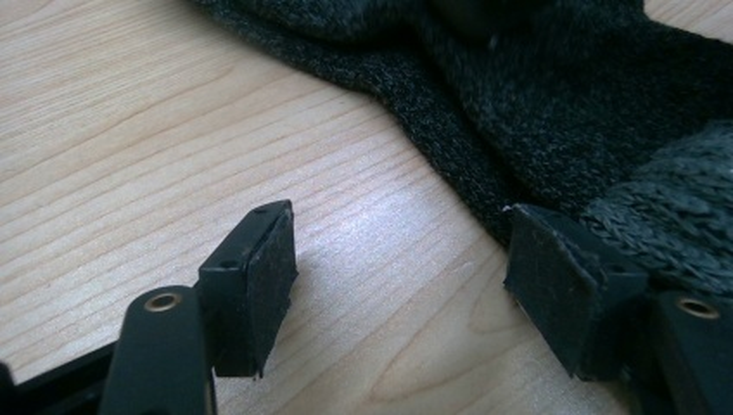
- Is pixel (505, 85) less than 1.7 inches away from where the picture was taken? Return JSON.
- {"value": false}
